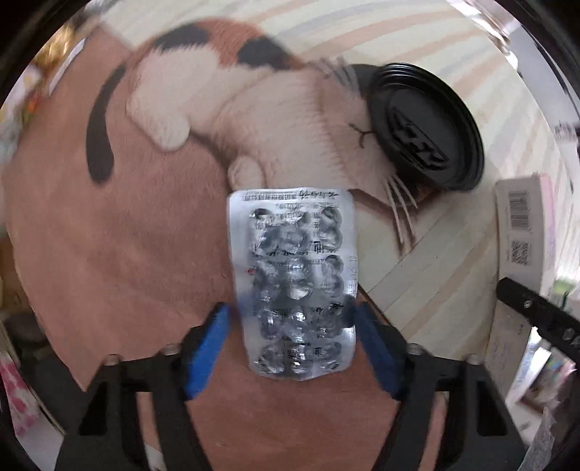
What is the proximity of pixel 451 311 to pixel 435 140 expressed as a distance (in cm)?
11.4

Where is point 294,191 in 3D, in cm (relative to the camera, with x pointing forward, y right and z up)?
(10.1, 0.2, 2.6)

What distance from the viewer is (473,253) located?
0.378 feet

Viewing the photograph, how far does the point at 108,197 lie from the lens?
0.107 metres

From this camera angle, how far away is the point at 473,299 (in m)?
0.118

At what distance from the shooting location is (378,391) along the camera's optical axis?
122 mm

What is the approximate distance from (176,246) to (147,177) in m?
0.046

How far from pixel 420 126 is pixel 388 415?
0.209 m

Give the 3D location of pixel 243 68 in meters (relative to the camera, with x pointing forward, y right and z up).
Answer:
(0.102, -0.030, 0.109)

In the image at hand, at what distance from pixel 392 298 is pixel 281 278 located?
6.5cm

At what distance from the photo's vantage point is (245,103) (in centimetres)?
10.5

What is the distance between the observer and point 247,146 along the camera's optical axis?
0.105m

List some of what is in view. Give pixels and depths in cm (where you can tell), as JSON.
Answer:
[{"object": "toothpaste box", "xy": [522, 225]}, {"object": "black plastic cup lid", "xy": [424, 127], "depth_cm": 11.0}, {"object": "silver blister pack", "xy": [294, 275], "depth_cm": 10.6}, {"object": "brown cat rug", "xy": [109, 254], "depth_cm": 11.0}]

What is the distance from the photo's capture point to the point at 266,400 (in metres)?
0.121

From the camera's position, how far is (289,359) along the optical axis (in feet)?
0.364
